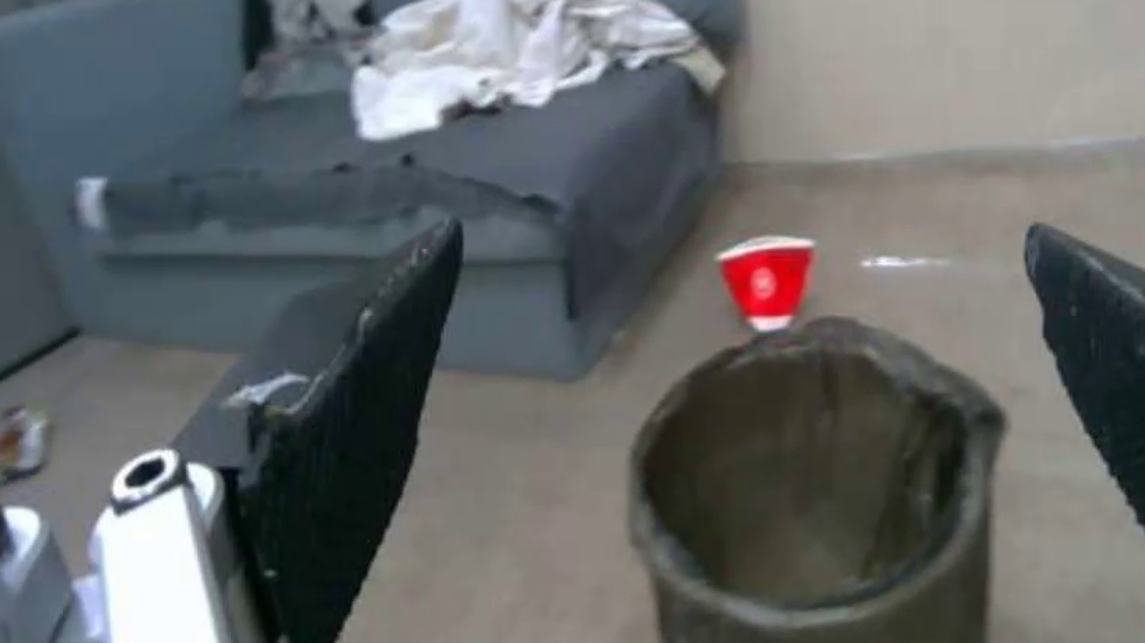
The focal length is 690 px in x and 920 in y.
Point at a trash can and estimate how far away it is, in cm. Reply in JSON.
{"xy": [812, 519], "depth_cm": 61.0}
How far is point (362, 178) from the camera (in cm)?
107.8
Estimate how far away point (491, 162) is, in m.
1.022
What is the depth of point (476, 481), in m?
0.936
